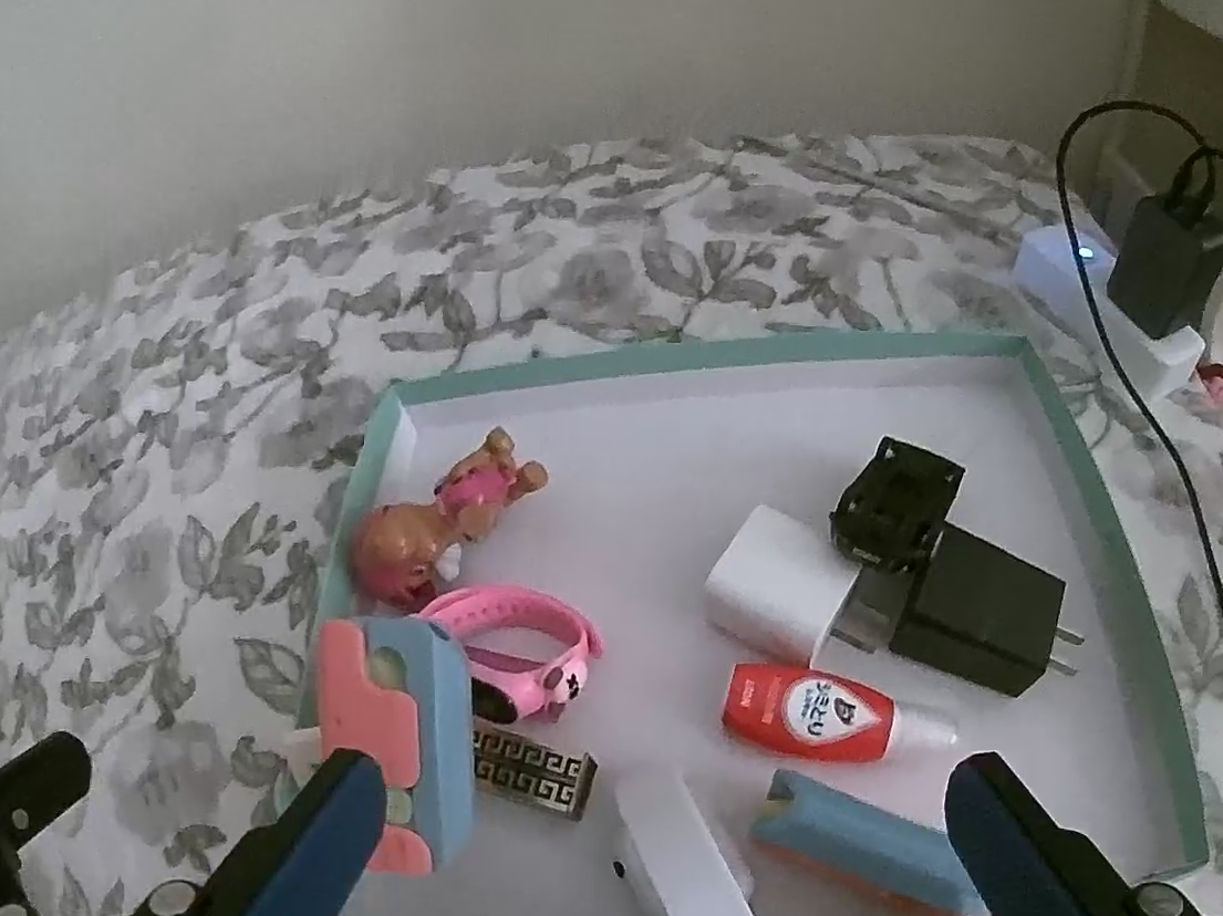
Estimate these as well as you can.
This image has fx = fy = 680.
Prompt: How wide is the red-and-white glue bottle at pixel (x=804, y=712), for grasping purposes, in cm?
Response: about 2.5 cm

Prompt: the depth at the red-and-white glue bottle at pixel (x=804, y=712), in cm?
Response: about 19.8 cm

